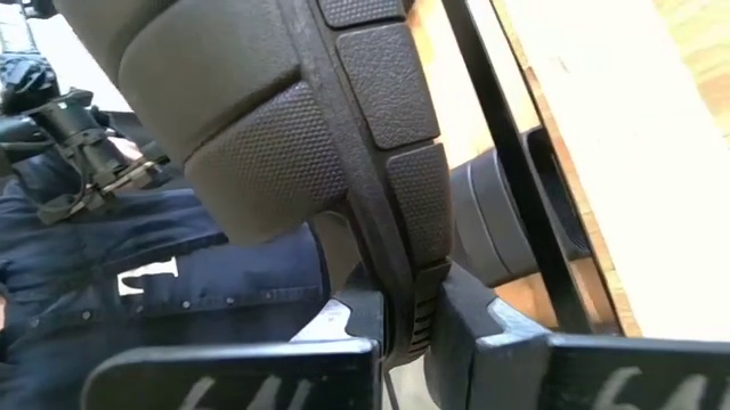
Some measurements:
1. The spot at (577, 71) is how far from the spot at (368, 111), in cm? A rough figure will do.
11cm.
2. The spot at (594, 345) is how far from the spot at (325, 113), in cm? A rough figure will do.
7cm.
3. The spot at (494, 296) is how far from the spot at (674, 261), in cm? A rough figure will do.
9cm.
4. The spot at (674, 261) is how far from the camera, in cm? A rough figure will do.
12cm.
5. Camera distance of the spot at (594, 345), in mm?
37mm.
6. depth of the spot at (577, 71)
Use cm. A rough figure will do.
15cm.
